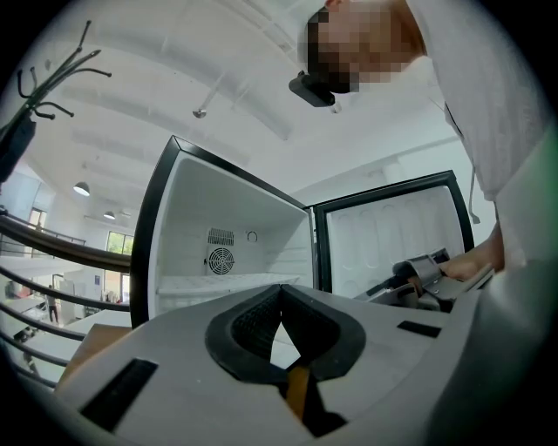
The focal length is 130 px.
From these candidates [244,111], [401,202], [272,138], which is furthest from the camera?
[272,138]

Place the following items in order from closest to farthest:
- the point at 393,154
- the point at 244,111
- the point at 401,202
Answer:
the point at 401,202, the point at 393,154, the point at 244,111

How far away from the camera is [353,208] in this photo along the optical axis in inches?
14.37

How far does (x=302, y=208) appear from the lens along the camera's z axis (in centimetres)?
43.0

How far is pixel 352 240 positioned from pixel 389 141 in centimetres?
263.5

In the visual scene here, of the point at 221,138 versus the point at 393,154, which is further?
the point at 221,138

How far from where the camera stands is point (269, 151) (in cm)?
382.3

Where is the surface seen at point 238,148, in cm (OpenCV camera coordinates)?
(-129.7, -232.5, 368.0)

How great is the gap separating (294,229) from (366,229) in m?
0.229

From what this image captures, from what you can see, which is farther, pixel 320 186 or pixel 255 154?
pixel 255 154

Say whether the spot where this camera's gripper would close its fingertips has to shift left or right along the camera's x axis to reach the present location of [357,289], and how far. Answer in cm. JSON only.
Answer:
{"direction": "right", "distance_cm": 20.3}

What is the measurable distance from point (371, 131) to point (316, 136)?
1.303 m

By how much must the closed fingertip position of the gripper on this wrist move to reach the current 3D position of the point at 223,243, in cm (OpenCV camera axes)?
(-18.2, 1.0, 27.4)

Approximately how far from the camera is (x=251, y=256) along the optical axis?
453mm

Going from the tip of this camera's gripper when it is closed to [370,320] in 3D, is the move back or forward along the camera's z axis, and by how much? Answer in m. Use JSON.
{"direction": "back", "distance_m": 0.059}

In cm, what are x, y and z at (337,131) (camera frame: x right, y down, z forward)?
(127.7, -202.0, 243.6)

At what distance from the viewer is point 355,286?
0.312m

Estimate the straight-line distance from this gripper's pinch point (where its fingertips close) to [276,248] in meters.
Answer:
0.370

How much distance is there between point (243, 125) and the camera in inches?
115.21

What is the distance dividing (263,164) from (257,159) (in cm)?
46.7

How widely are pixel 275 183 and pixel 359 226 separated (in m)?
3.206

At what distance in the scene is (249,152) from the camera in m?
3.866

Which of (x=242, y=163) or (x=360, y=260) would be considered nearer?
(x=360, y=260)

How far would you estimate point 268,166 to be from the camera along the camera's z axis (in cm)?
368.2

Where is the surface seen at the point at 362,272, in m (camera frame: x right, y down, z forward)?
(0.226, 0.136, 0.315)

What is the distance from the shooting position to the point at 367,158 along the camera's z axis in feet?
6.374

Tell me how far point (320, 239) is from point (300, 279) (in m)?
0.140
